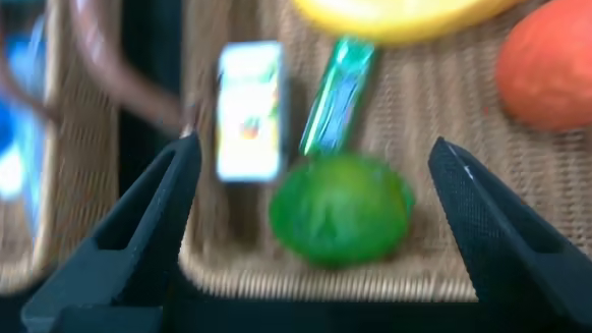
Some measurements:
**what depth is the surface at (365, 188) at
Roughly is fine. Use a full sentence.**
The distance from the camera to the surface at (365, 188) is 170mm.

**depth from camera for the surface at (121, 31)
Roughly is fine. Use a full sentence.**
The distance between the camera and the surface at (121, 31) comes out to 270mm.

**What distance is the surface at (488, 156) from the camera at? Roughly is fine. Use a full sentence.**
The surface at (488, 156) lies at roughly 225mm from the camera.

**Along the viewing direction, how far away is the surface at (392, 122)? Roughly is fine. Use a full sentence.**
The z-distance from the camera to the surface at (392, 122) is 233mm.

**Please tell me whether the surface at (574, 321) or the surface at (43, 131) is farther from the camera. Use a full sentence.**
Of the surface at (574, 321) and the surface at (43, 131), the camera is farther from the surface at (43, 131).

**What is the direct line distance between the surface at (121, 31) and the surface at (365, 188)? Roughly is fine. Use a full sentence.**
The surface at (121, 31) and the surface at (365, 188) sit about 241mm from each other.

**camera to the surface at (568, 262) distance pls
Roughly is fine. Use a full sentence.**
The surface at (568, 262) has a depth from the camera of 73mm.

